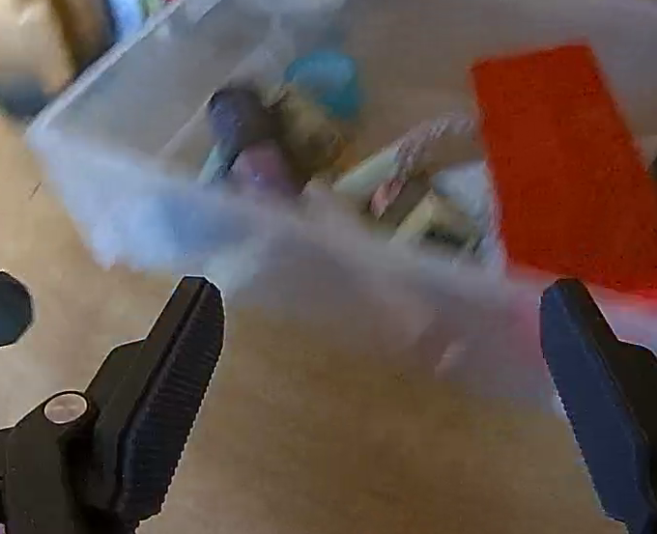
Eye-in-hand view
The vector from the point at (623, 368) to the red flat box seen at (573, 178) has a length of 11.3 cm.
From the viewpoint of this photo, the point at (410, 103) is 28.9 cm away.
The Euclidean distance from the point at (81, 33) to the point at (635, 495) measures 32.6 cm.
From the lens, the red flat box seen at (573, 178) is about 18.1 cm away.
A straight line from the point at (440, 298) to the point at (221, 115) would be 12.7 cm long.
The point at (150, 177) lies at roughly 17.3 cm from the camera.
